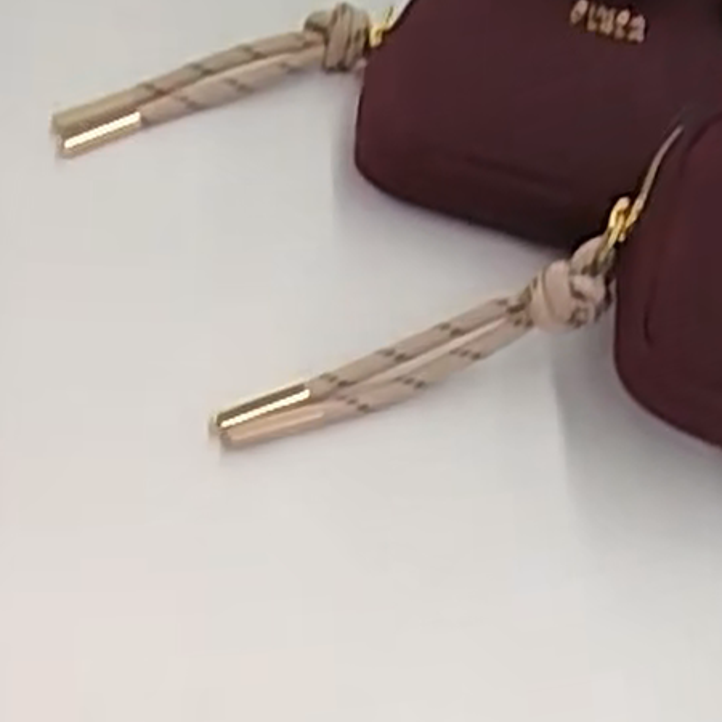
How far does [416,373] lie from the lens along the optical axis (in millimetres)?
310

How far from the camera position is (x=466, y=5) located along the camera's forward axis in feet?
1.213

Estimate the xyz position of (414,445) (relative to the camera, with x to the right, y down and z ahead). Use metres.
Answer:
(0.013, 0.022, 0.310)

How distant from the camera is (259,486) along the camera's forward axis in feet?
1.003

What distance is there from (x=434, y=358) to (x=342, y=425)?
2.8cm

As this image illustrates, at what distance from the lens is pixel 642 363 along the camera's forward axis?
27.8 centimetres

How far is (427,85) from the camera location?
35.6cm

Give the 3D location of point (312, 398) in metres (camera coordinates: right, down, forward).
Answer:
(-0.012, 0.010, 0.309)

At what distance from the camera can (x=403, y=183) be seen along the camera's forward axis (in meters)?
0.347

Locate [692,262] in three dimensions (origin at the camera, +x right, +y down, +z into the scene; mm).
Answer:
(76, -22, 285)

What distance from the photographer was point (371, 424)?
1.020 feet

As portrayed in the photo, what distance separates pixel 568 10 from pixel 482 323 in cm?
10.3

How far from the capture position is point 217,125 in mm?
373

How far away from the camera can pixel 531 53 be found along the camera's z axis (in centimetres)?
35.0
